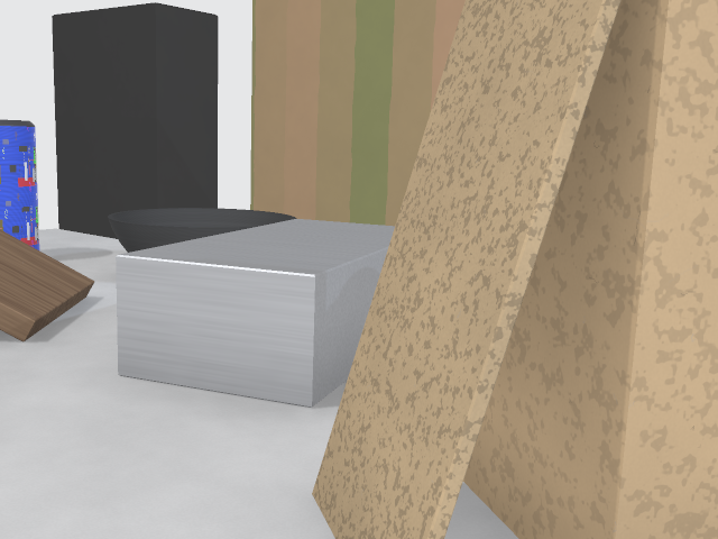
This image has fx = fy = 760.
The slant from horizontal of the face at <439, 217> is 74°.
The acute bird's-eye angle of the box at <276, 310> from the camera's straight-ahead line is 20°.
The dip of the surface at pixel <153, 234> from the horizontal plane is 70°.
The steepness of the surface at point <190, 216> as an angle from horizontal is 70°.
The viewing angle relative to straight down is 80°.
